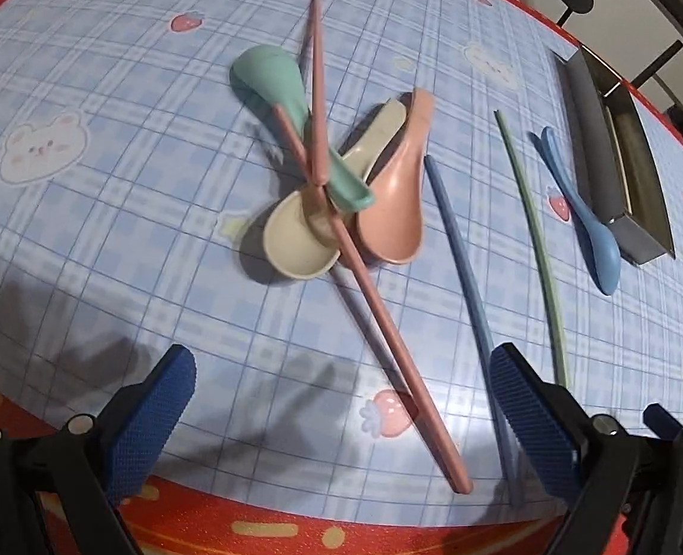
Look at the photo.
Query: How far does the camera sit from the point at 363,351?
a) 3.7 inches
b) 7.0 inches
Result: b
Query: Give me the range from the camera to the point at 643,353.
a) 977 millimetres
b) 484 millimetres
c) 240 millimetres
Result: c
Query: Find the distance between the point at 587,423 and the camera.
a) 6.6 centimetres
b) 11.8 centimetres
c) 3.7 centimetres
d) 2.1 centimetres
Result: a
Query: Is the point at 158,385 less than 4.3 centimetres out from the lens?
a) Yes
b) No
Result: b
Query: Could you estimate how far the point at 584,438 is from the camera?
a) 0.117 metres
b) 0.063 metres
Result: b
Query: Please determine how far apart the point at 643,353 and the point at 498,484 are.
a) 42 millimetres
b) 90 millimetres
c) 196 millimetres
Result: c
